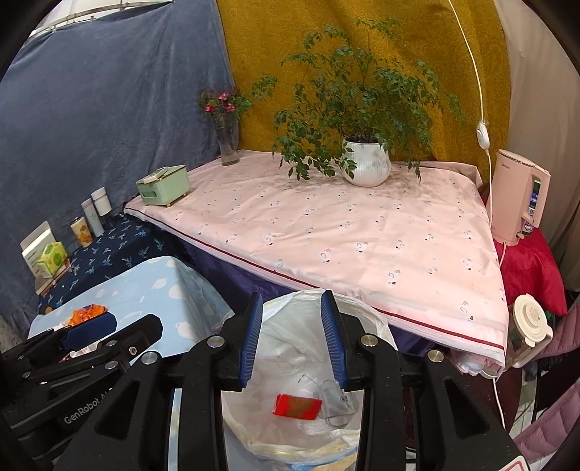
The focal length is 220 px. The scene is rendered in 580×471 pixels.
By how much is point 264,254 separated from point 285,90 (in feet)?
2.628

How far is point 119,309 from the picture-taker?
37.6 centimetres

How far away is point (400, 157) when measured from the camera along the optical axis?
75.2 cm

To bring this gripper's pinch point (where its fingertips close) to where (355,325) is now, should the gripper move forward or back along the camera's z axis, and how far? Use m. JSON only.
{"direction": "back", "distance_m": 0.034}

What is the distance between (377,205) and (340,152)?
7.45 inches

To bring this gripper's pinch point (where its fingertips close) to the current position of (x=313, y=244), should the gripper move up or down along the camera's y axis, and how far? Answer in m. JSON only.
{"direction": "up", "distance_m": 0.036}

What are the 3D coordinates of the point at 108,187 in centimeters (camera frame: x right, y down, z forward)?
(-90.4, -27.6, 81.3)

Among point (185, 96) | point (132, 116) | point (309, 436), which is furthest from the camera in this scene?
point (185, 96)

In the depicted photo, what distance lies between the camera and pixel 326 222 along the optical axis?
0.497 meters

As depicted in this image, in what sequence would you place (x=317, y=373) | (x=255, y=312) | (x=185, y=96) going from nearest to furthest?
(x=255, y=312)
(x=317, y=373)
(x=185, y=96)

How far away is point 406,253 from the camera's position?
1.232 ft

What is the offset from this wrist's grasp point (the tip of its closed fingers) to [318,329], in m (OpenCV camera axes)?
(0.048, 0.121, 0.258)

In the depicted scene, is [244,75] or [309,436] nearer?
[309,436]

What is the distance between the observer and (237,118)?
1048 mm

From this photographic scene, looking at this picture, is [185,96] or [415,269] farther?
[185,96]

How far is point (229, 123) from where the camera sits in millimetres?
1016

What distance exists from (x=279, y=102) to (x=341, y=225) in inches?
29.62

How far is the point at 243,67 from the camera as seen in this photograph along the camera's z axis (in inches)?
31.99

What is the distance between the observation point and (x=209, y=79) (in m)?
0.898

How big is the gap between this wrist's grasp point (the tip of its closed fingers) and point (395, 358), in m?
0.072

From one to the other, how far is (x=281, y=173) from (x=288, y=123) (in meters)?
0.288

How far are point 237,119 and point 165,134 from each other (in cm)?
40.1

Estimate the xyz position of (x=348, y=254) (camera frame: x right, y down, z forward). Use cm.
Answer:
(10.2, 2.0, 39.5)

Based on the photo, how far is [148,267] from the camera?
0.497m

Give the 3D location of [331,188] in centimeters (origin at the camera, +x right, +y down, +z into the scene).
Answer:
(11.9, -16.2, 64.7)

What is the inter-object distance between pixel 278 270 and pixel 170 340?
0.229 meters

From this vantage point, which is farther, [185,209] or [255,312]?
[185,209]
